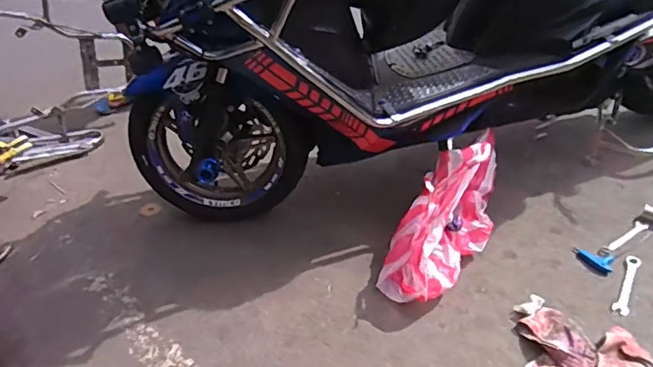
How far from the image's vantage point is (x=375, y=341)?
3.638ft

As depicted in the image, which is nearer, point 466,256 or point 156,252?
point 466,256

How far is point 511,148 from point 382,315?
0.741 m

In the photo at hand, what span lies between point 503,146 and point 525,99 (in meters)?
0.322

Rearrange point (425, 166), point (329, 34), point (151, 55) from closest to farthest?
1. point (151, 55)
2. point (329, 34)
3. point (425, 166)

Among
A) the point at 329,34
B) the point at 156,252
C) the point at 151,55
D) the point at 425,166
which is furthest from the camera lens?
the point at 425,166

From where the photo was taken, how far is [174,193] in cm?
141.4

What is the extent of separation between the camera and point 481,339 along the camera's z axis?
107.1cm

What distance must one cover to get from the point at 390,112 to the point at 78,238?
0.950 meters

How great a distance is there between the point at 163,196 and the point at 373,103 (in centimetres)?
65.1

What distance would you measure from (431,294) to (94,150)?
53.45 inches

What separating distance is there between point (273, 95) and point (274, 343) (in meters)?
0.591

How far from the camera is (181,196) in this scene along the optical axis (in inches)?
55.85

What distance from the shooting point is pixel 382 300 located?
1190 mm

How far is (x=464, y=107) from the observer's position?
123.4cm

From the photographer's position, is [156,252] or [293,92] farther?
[156,252]

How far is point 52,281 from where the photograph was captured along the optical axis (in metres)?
1.351

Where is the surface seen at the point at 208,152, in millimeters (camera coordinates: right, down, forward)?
(-302, -79, 1319)

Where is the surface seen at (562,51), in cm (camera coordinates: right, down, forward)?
(53.8, -30.2, 117.3)

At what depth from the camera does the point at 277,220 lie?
140.4 cm

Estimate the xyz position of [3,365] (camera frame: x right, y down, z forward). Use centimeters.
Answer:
(-76.9, 43.3, 122.5)

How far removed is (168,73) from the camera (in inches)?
47.69

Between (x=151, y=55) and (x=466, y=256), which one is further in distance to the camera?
(x=466, y=256)
